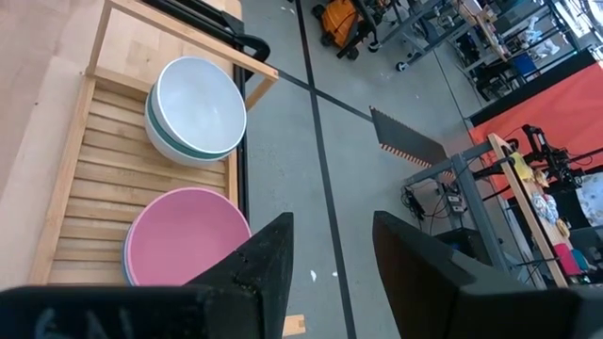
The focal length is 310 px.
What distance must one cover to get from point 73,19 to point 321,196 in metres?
1.627

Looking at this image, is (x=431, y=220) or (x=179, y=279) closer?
(x=179, y=279)

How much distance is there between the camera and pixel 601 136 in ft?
10.356

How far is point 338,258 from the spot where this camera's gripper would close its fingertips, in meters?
1.830

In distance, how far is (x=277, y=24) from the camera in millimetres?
2436

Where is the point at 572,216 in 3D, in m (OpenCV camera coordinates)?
(2.900, 0.489, 3.231)

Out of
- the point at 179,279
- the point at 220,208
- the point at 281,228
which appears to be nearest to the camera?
the point at 281,228

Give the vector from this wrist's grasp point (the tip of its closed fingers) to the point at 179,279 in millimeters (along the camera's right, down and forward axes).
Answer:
(-158, 111, 250)

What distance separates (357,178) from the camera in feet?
7.448

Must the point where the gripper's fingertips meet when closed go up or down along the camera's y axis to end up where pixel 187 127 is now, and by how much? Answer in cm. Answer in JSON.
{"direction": "up", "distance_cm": 8.4}

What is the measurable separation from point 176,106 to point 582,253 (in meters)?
2.569

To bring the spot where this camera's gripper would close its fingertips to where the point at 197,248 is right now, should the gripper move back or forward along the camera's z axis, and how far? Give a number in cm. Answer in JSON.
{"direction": "forward", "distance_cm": 28.0}

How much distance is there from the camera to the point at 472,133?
4423 millimetres

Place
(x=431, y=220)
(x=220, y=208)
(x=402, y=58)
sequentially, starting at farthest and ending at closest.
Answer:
(x=402, y=58) > (x=431, y=220) > (x=220, y=208)

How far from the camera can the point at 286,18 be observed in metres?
2.552

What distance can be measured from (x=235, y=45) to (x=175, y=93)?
0.348 metres

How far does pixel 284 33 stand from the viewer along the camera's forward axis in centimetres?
243.7

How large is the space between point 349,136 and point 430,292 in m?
2.396

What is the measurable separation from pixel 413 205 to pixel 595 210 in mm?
2306

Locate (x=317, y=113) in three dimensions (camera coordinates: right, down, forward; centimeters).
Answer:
(11.1, -43.1, 228.5)

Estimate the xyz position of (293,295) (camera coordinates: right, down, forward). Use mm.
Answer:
(-50, 637, 1548)

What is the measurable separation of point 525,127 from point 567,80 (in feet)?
6.605

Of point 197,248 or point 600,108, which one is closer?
point 197,248

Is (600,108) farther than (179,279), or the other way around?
(600,108)

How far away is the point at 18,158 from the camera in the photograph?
1.232 ft

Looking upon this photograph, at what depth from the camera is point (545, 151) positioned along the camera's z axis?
7.026ft

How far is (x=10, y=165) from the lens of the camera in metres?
0.368
